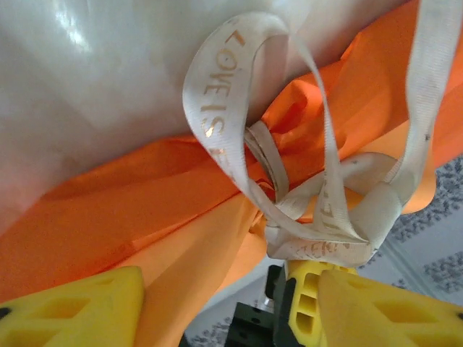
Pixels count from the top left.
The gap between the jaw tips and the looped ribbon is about 5.2 cm.
